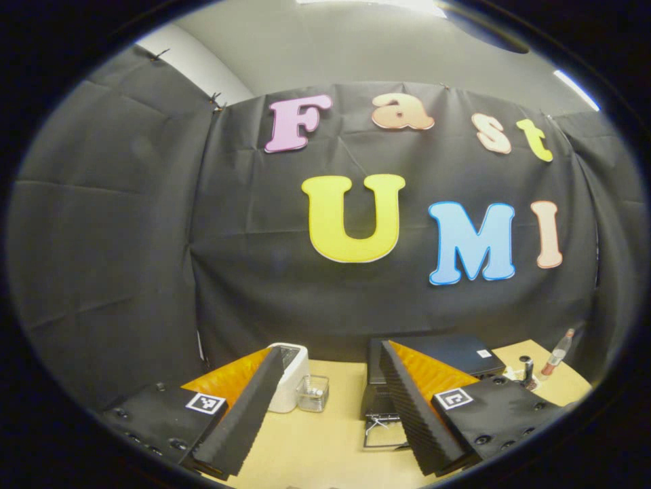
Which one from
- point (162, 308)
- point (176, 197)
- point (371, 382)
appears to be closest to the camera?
point (371, 382)

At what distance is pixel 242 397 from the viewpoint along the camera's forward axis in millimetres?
73

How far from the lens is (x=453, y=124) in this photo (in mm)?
655

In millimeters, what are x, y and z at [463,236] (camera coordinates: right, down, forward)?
(475, -32, 639)

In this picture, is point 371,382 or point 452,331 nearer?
point 371,382

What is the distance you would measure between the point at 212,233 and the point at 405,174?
30.84 inches

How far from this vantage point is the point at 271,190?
781mm

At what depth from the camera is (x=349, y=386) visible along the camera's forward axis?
0.575 m

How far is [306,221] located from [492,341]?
0.939 metres

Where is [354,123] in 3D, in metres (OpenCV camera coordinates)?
(0.117, -0.555, 0.750)

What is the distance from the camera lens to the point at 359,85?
74.8 centimetres

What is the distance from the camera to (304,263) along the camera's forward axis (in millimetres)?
733

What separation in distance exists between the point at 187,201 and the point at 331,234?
62.3 centimetres

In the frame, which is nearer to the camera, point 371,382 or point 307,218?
point 371,382

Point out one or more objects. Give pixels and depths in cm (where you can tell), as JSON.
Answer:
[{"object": "small clear container", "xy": [312, 394]}, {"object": "oven", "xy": [432, 350], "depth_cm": 46.6}, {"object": "white box", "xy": [290, 370], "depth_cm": 47.0}]

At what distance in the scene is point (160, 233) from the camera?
617 mm

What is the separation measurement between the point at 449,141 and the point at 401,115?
0.233 metres

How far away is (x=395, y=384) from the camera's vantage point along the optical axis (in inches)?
3.74
